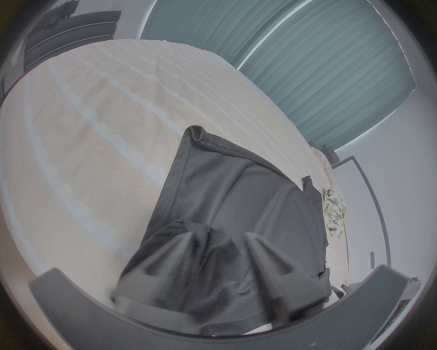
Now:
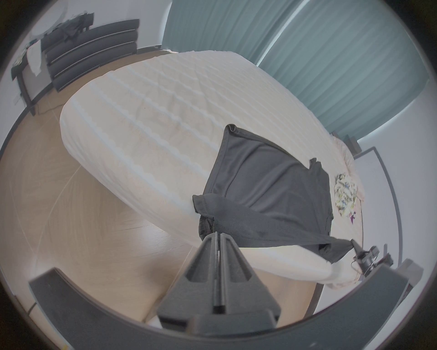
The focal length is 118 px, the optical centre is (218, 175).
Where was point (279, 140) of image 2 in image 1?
[270, 155]
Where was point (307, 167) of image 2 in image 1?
[301, 188]
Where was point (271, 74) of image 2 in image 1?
[252, 80]
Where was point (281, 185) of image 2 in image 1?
[279, 230]
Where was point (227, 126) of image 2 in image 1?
[188, 129]
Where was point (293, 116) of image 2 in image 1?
[278, 123]
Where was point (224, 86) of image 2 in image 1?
[194, 76]
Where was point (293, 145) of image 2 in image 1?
[284, 160]
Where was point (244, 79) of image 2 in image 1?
[223, 75]
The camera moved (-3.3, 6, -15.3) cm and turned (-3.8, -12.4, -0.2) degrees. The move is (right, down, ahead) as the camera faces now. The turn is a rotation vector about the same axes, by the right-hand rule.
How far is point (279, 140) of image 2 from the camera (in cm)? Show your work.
Same point in image 1: (270, 155)
Lens distortion: too large to triangulate
Depth by eye: about 41.6 cm
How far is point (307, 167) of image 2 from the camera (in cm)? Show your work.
Same point in image 1: (301, 188)
Lens distortion: too large to triangulate
Depth by eye: about 43.8 cm
